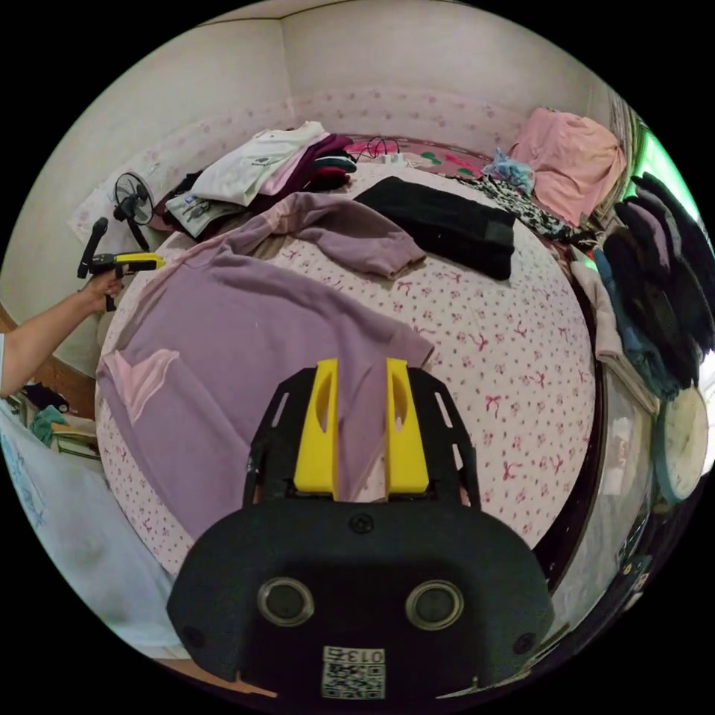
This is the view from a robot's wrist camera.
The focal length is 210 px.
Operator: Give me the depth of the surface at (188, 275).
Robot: 376 mm
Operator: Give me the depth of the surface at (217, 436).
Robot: 220 mm
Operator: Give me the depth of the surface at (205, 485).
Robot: 194 mm
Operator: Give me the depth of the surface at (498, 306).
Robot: 302 mm
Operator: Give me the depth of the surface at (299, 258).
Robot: 365 mm
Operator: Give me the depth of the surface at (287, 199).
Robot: 333 mm
